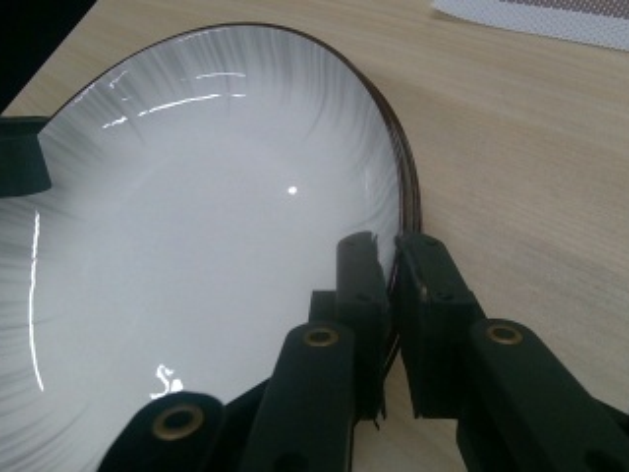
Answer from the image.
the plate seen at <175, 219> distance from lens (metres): 0.195
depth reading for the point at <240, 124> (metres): 0.195
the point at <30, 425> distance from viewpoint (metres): 0.171
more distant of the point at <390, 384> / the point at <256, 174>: point at <256, 174>
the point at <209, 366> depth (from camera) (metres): 0.165
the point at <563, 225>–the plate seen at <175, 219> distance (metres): 0.156
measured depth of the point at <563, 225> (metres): 0.135
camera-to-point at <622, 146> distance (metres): 0.136
